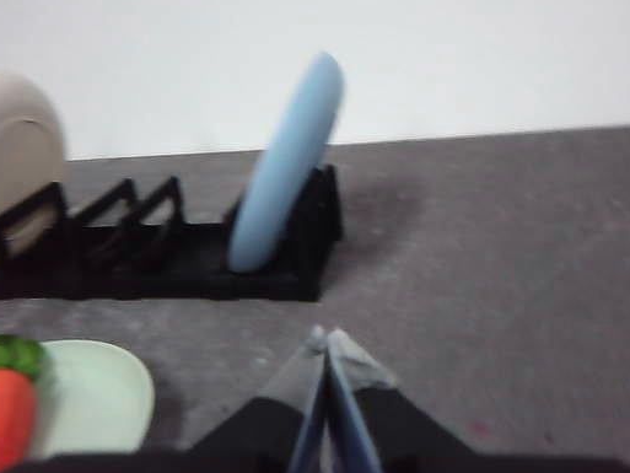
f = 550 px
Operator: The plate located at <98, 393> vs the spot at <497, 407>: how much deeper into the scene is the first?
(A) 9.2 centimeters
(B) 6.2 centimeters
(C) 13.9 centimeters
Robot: (B)
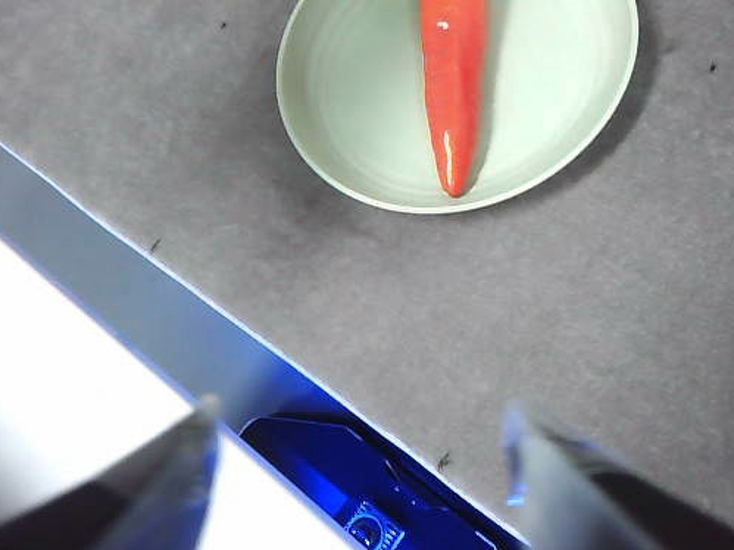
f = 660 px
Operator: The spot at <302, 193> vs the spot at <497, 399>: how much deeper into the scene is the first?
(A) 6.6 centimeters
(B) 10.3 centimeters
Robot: (A)
